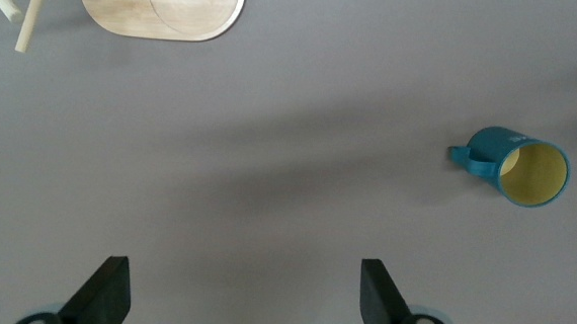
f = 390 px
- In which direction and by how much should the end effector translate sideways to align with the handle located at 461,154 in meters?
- 0.259 meters right.
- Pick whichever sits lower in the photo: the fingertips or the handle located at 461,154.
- The fingertips.
